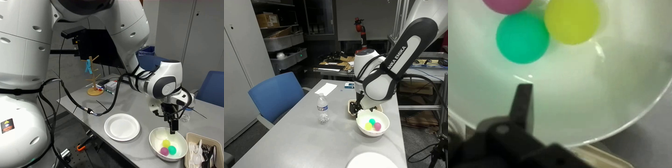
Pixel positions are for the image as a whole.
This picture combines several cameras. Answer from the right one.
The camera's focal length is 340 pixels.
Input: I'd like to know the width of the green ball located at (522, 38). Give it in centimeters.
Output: 3.8
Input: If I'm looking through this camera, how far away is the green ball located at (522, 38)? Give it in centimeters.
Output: 23.9
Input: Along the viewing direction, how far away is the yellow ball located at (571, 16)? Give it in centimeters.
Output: 23.8
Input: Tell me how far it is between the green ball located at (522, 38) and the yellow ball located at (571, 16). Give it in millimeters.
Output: 38
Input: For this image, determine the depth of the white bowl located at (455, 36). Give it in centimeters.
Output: 25.2
